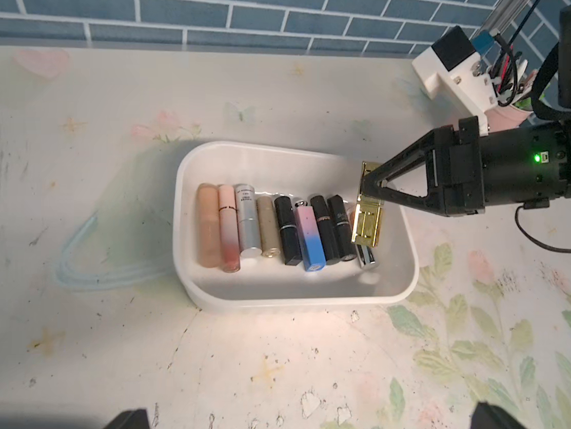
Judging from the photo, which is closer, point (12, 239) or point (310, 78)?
point (12, 239)

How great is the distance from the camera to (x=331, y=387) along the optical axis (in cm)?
33.8

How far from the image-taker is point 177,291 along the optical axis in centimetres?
34.3

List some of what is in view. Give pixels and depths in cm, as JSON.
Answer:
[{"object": "gold lipstick", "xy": [368, 221], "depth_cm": 32.8}]

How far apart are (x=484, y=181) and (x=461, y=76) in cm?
8.7

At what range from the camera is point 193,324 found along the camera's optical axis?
0.33 m

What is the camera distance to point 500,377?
39.5 centimetres

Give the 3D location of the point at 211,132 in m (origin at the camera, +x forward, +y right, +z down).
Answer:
(0.447, -0.093, -0.097)

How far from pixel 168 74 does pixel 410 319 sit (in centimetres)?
42.7

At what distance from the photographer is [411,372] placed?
0.37 metres

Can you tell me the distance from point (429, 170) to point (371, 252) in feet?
0.52

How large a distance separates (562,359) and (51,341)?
58.5 centimetres

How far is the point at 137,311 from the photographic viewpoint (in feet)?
1.07

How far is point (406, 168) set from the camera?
28.6 centimetres

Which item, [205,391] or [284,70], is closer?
[205,391]

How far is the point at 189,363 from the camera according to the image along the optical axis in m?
0.32

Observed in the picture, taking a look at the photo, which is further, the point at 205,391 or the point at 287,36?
the point at 287,36

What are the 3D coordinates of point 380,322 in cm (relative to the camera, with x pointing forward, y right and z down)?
(38.5, 11.0, 11.6)
